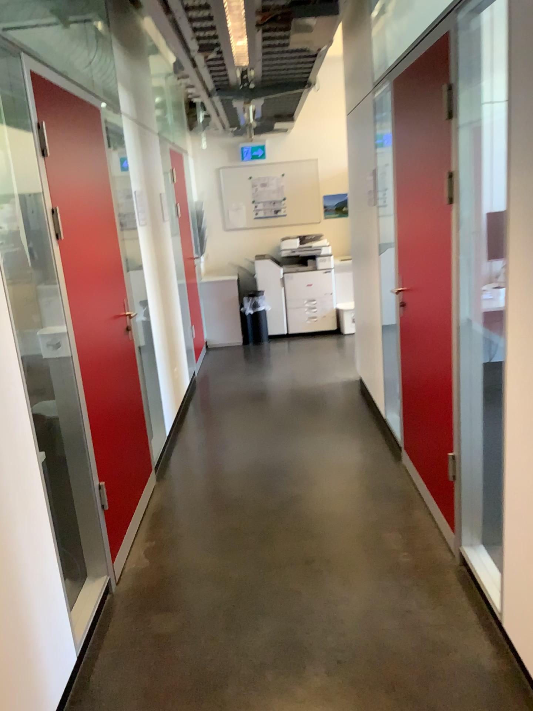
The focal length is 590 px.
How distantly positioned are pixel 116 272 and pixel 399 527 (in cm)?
195

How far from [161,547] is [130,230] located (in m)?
1.82

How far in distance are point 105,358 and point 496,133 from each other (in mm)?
1942

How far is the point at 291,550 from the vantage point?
2.75 meters

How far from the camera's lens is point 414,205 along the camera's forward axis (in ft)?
8.79

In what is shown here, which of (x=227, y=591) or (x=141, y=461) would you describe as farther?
(x=141, y=461)

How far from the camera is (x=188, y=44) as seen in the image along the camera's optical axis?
9.22 feet

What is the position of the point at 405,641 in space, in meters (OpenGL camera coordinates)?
(0.50, -1.06, -2.12)

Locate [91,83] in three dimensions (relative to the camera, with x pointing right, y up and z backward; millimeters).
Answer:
(-924, 1406, -3141)

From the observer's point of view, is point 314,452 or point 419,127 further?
point 314,452

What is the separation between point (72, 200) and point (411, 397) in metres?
1.90

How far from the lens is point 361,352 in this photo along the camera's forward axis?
458 centimetres

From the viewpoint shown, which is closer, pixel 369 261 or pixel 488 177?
pixel 488 177

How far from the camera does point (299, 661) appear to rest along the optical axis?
6.82ft

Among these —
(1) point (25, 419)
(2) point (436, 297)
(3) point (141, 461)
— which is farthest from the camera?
(3) point (141, 461)

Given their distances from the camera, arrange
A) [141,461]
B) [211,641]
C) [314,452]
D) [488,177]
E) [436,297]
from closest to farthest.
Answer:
[488,177] < [211,641] < [436,297] < [141,461] < [314,452]

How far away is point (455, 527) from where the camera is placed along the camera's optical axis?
2510mm

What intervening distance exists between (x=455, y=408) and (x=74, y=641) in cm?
170

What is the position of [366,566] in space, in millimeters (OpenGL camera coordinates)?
(440, -952, -2568)

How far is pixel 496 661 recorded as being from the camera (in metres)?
2.00

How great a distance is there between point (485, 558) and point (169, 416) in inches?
103

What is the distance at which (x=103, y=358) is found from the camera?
2816 mm

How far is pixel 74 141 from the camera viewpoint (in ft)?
8.45
